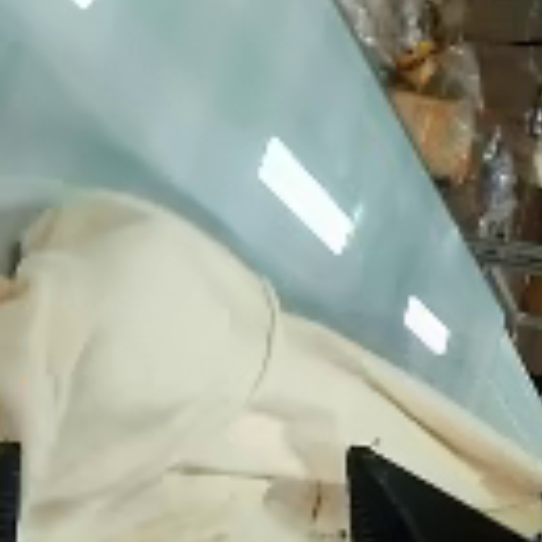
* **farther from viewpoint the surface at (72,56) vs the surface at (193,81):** the surface at (193,81)
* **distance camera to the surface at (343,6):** 0.519 meters
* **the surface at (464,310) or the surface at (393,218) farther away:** the surface at (464,310)
